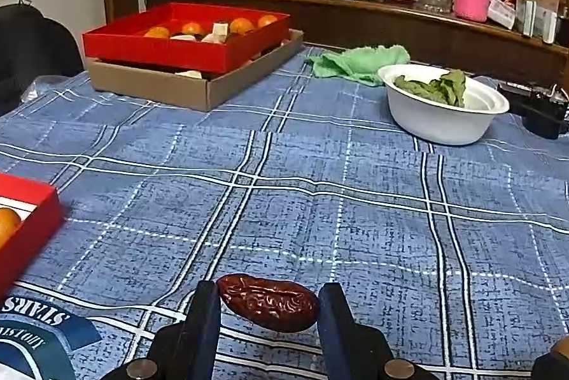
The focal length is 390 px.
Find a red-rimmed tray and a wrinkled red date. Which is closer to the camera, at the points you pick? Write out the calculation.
Red-rimmed tray: pixel (118, 40), depth ≈ 46.9 cm
Wrinkled red date: pixel (274, 305), depth ≈ 11.4 cm
Compare the depths: 11.4 < 46.9
Closer: wrinkled red date
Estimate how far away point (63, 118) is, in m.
0.415
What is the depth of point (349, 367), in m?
0.081
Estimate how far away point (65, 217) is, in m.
0.271
